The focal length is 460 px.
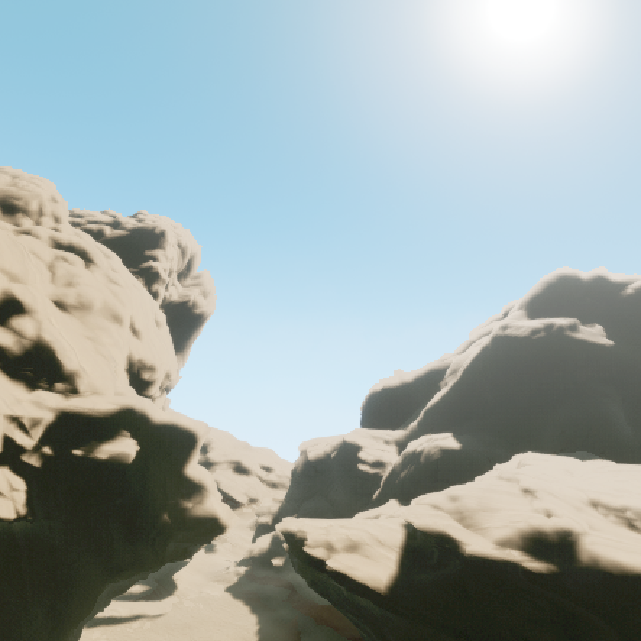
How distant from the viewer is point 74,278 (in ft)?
99.2

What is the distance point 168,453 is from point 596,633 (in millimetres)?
22386

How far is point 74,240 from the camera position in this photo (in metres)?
34.6

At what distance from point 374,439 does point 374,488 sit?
279 inches

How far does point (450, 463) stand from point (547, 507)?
26.3m

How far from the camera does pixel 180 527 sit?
22.3 m

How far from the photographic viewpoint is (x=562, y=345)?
6138 centimetres

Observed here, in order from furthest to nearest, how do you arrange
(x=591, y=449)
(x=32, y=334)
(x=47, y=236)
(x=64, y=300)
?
(x=591, y=449) > (x=47, y=236) > (x=64, y=300) > (x=32, y=334)

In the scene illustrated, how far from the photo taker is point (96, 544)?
796 inches

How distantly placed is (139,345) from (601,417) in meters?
48.9

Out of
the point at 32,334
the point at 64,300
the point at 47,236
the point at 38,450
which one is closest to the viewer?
the point at 38,450

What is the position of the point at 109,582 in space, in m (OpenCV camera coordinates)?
(-9.77, 11.89, 21.32)

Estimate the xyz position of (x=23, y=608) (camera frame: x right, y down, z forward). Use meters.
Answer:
(-11.91, 11.42, 18.33)

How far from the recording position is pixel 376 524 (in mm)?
32785

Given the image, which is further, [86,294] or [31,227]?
[31,227]

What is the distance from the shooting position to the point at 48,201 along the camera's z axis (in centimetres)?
3843

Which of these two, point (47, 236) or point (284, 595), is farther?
point (284, 595)

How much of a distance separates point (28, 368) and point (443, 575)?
83.3 feet

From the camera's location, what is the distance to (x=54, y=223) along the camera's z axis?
3763 centimetres

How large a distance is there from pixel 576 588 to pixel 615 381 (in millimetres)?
42261

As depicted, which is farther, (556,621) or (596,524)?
(596,524)

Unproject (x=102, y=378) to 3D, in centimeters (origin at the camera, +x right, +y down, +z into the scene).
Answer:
(-1173, 303, 2391)

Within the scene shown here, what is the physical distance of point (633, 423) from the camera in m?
57.6
